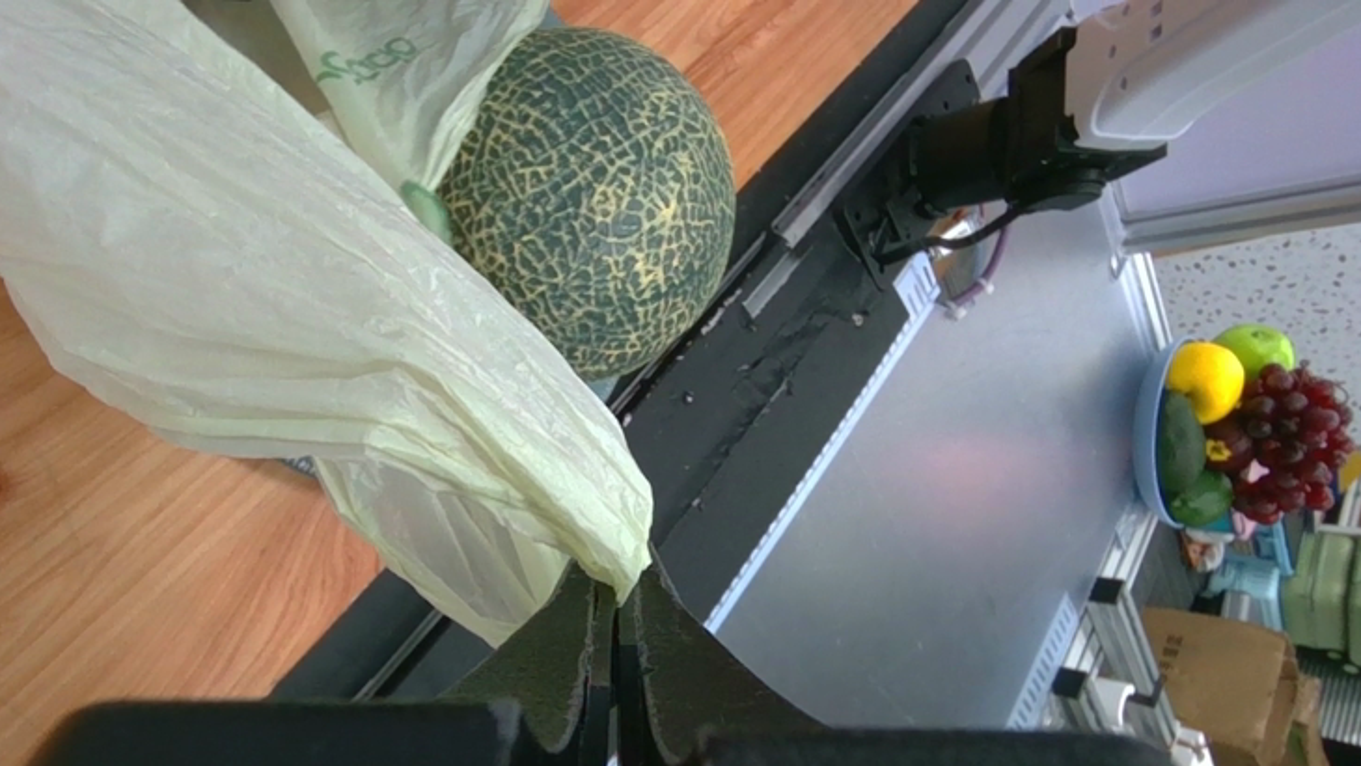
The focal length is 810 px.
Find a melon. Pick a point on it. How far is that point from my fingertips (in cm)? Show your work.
Where the fingertips would meet: pixel (616, 554), depth ≈ 14.9 cm
Melon: pixel (584, 191), depth ≈ 23.6 cm
Ahead = object depth - fingertip depth = 23.6 - 14.9 = 8.7 cm
Right of the fingertips ≈ -1.0 cm
Down from the fingertips ≈ -9.6 cm
Straight-line distance = √(ahead² + right² + down²) = √(8.7² + (-1.0)² + (-9.6)²) = 13.0 cm
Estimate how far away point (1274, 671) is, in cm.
244.7
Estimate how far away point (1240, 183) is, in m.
0.709
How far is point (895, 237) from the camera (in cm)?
52.6
